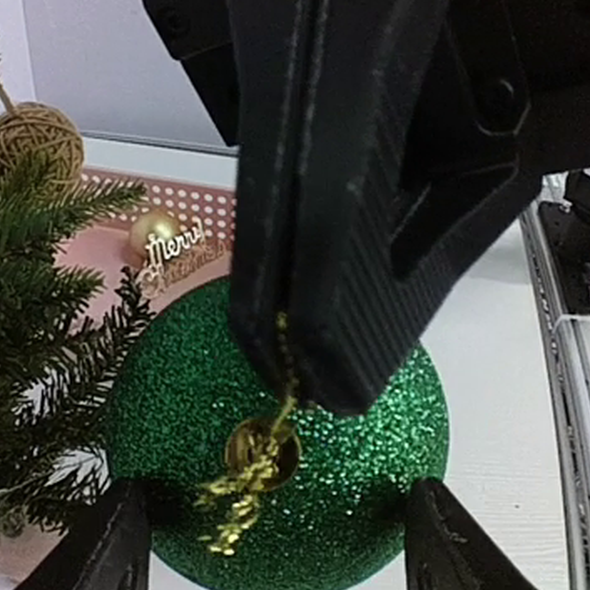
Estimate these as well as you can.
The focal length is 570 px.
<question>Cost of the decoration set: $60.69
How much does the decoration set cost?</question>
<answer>$60.69</answer>
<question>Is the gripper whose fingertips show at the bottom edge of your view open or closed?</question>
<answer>It is open, with its fingers spread apart.</answer>
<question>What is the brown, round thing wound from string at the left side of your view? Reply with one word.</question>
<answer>Twine</answer>
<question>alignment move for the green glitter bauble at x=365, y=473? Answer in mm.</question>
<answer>14 millimetres to the right / 9 millimetres up</answer>
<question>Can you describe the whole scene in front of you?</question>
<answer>A large, glittery green bauble with a gold cap and gold cord sits between two dark fingertips, with a black mechanical part reaching down over it. To the left are evergreen branches, a ball of twine, a gold bauble and a 'Merry Christmas' sign by a pink tray with white dots. The surface on the right is white, with a metal rail along the edge.</answer>
